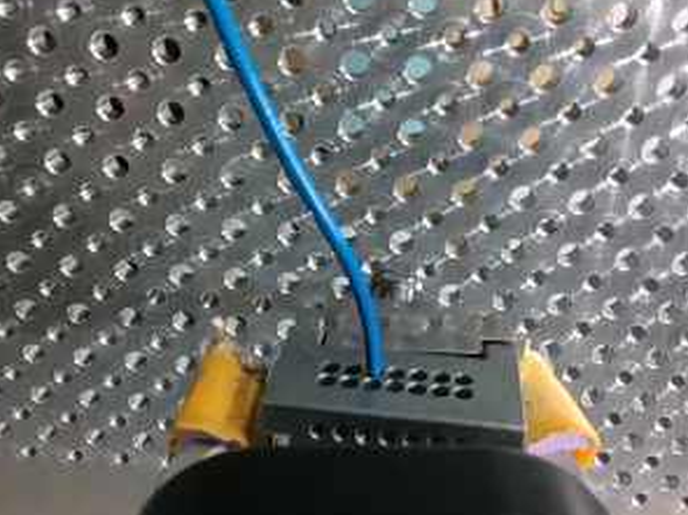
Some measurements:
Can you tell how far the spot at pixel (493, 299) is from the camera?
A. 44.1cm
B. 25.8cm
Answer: B.
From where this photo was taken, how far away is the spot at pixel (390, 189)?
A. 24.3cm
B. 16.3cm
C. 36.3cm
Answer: A.
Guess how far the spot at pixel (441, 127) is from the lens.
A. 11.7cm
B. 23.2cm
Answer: B.
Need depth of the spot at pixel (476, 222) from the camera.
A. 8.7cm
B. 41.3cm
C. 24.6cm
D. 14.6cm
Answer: C.
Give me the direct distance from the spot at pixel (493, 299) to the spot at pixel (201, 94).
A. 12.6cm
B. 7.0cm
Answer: A.
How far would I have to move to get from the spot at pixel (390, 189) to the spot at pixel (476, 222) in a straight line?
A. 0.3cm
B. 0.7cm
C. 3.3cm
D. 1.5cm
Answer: C.
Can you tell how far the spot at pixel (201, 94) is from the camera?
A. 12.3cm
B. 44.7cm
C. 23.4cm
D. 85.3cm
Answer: C.
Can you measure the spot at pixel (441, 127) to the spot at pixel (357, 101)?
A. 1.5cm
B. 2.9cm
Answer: B.
